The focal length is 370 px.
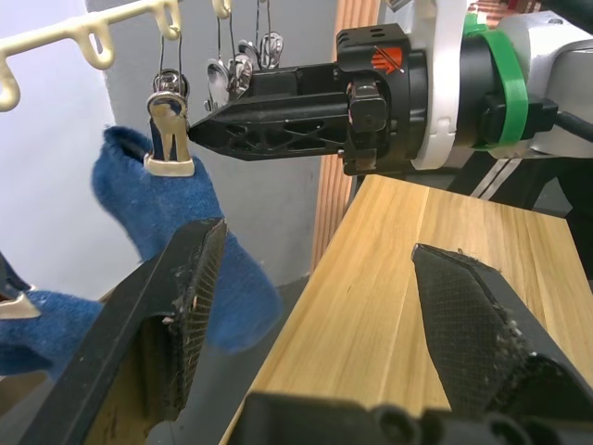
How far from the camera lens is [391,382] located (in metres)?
0.32

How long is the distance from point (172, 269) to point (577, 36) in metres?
0.17

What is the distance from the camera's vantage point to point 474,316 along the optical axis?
0.238 ft

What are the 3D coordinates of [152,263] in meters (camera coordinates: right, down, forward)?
(-0.028, 0.008, 0.072)

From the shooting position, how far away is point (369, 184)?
0.63 meters

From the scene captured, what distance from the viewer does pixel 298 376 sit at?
1.059ft

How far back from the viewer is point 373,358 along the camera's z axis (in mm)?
334

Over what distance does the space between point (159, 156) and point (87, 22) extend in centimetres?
5.1

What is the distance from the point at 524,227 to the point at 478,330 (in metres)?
0.50

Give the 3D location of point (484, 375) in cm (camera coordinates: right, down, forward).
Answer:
(3.5, 2.9, 6.8)

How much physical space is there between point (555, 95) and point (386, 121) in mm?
70

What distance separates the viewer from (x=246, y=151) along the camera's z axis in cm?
15.1

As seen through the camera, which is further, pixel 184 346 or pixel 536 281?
pixel 536 281

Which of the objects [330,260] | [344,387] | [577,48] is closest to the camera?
[577,48]

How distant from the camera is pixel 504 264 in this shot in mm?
439

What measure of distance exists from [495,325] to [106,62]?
13.0 centimetres

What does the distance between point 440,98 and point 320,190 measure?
472 millimetres

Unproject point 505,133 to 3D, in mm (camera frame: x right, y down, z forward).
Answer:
(79, -34, 139)

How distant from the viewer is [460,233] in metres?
0.50

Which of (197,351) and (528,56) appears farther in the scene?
(528,56)

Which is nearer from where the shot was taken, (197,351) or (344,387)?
(197,351)

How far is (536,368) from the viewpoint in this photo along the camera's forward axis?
0.06 metres

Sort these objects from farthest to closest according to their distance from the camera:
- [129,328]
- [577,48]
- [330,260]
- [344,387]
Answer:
[330,260] → [344,387] → [577,48] → [129,328]
